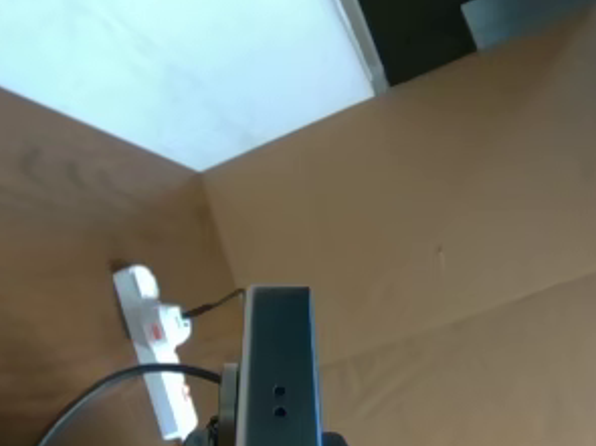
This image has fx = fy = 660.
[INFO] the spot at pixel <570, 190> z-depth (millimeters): 1031
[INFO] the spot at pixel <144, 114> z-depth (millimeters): 906
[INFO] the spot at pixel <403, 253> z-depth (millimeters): 1099
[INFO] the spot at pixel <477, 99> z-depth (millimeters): 1090
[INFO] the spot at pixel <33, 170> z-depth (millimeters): 701
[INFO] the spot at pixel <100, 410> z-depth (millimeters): 654
